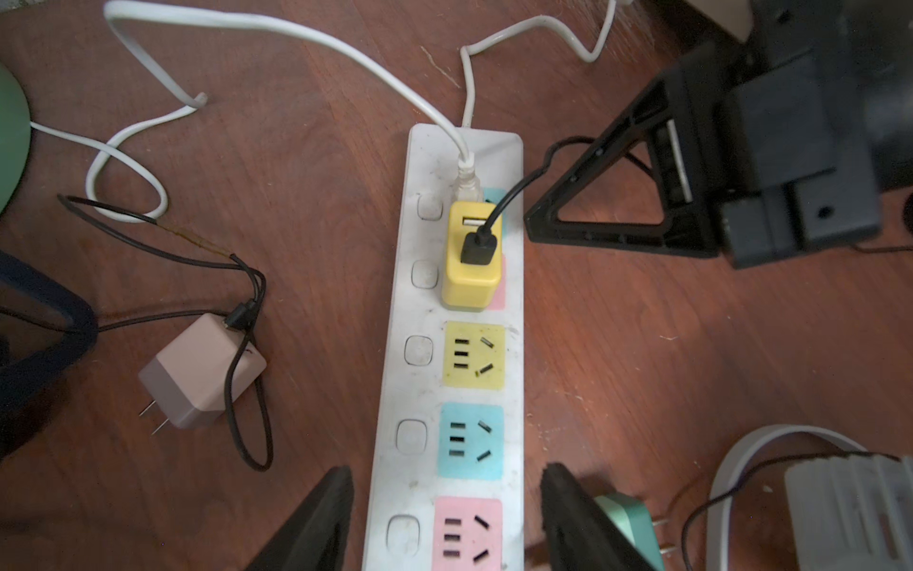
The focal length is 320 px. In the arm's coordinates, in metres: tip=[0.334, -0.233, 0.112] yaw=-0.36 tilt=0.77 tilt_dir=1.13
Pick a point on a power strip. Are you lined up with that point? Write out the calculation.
Power strip: at (418, 391)
Spot straight below the gripper: (442, 434)
Offset right in the image ≈ -0.013 m
Offset up in the image ≈ 0.020 m
Image right, in the arm's axes = (cos(yaw), sin(yaw)) = (cos(-0.36), sin(-0.36)) = (0.936, -0.352)
Image up, in the arm's axes = (-sin(yaw), cos(yaw)) = (0.352, 0.936)
Move = offset right × image right + offset up × image up = -0.013 × (0.936, -0.352) + 0.020 × (0.352, 0.936) = (-0.005, 0.023) m
Target = tip + move = (0.334, -0.233) + (-0.005, 0.023) = (0.329, -0.210) m
Length of the move = √((-0.005)² + 0.023²) = 0.024 m
Lined up (within 0.02 m)? 0.024 ≥ 0.02, so no
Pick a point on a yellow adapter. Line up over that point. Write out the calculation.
Yellow adapter: at (471, 267)
Spot straight below the gripper: (442, 434)
Offset right in the image ≈ 0.013 m
Offset up in the image ≈ 0.074 m
Image right, in the arm's axes = (cos(yaw), sin(yaw)) = (cos(-0.36), sin(-0.36)) = (0.936, -0.352)
Image up, in the arm's axes = (-sin(yaw), cos(yaw)) = (0.352, 0.936)
Move = offset right × image right + offset up × image up = 0.013 × (0.936, -0.352) + 0.074 × (0.352, 0.936) = (0.038, 0.065) m
Target = tip + move = (0.334, -0.233) + (0.038, 0.065) = (0.372, -0.168) m
Length of the move = √(0.038² + 0.065²) = 0.075 m
Lined up already (within 0.02 m)? 0.075 ≥ 0.02, so no
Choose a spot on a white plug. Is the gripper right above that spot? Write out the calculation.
White plug: at (467, 178)
Spot straight below the gripper: (442, 434)
Offset right in the image ≈ 0.011 m
Offset up in the image ≈ 0.123 m
Image right, in the arm's axes = (cos(yaw), sin(yaw)) = (cos(-0.36), sin(-0.36)) = (0.936, -0.352)
Image up, in the arm's axes = (-sin(yaw), cos(yaw)) = (0.352, 0.936)
Move = offset right × image right + offset up × image up = 0.011 × (0.936, -0.352) + 0.123 × (0.352, 0.936) = (0.054, 0.111) m
Target = tip + move = (0.334, -0.233) + (0.054, 0.111) = (0.388, -0.122) m
Length of the move = √(0.054² + 0.111²) = 0.123 m
Lined up (within 0.02 m)? 0.123 ≥ 0.02, so no
